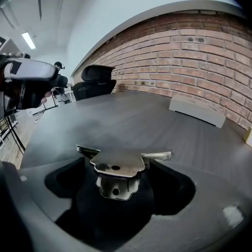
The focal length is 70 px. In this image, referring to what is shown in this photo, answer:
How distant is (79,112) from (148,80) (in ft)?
1.987

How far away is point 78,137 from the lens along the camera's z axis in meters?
0.155

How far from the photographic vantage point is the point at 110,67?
20.94 inches

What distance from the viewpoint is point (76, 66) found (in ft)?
4.713

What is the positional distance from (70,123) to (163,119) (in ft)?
1.008

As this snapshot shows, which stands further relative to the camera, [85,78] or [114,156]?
[85,78]

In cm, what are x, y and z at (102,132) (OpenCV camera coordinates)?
(-5.6, 1.5, 17.7)

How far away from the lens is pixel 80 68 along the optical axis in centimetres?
156.4

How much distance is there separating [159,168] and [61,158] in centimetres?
16.4

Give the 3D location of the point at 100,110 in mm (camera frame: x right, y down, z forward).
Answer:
(-106, -66, 298)

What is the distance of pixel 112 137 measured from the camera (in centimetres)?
16.1

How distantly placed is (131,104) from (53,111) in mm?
456

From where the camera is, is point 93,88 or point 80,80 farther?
point 80,80

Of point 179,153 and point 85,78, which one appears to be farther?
point 85,78

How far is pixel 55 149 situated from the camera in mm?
118

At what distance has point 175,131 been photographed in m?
0.181

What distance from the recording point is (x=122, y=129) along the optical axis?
0.622 ft
